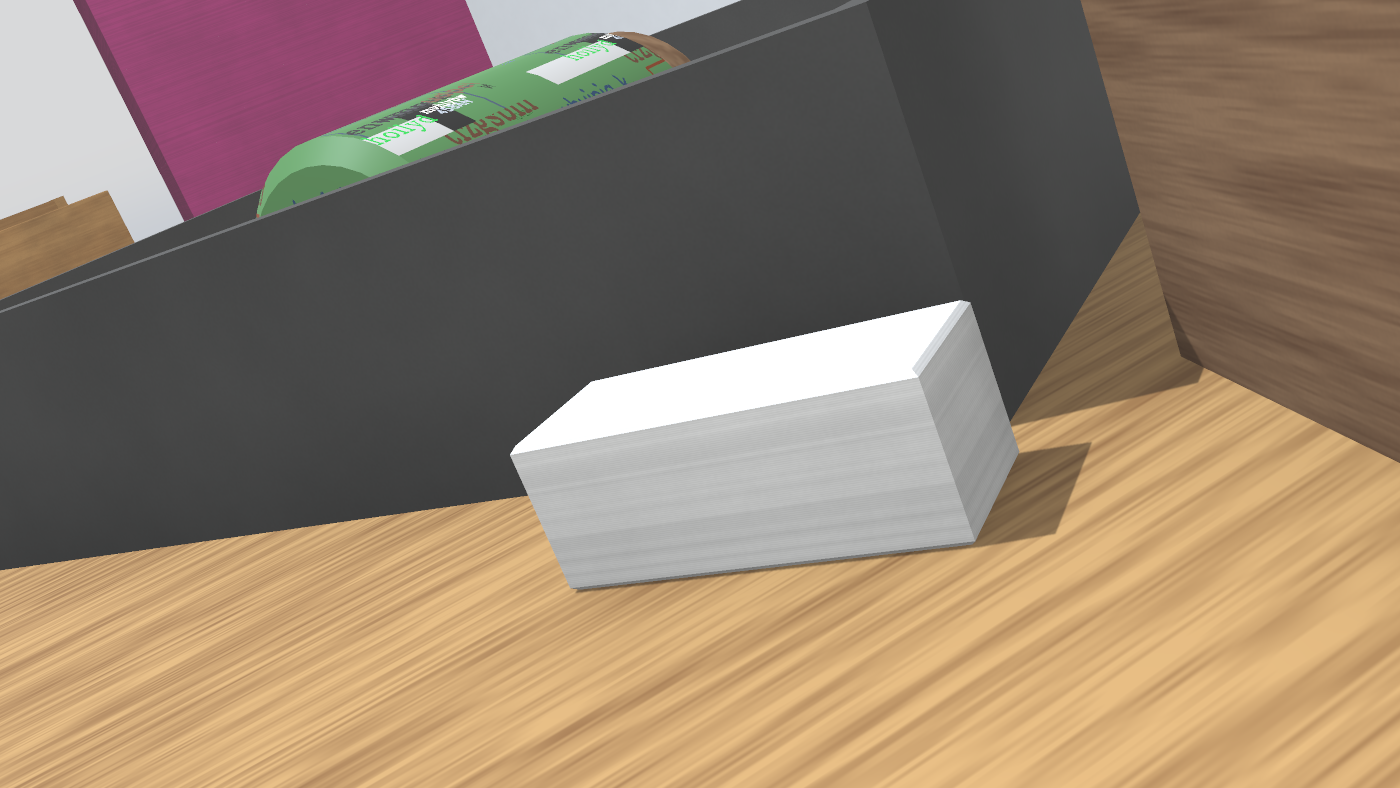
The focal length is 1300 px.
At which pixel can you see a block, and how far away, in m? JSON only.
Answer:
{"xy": [776, 454], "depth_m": 0.196}

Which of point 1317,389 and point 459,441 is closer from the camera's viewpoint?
point 1317,389

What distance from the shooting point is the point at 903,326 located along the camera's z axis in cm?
20.1

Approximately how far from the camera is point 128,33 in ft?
5.823

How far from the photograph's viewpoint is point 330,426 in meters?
0.308

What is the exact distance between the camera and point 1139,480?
0.189m

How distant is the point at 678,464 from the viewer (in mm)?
205

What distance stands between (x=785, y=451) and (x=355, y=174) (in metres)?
0.185

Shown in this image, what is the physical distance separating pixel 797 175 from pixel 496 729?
10.3 centimetres

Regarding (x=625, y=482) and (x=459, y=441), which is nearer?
(x=625, y=482)

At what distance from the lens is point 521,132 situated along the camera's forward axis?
245 mm

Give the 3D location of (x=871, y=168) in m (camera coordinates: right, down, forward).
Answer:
(0.028, -0.037, 0.215)

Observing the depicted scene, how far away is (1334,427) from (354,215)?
0.625 feet

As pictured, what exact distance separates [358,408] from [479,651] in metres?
0.100

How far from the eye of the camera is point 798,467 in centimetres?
19.5

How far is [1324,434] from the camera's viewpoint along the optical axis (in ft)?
0.594

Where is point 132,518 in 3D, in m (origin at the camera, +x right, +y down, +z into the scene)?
(-0.159, 0.035, 0.365)

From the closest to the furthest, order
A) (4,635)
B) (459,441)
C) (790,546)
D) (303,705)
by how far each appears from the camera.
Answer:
1. (790,546)
2. (303,705)
3. (459,441)
4. (4,635)
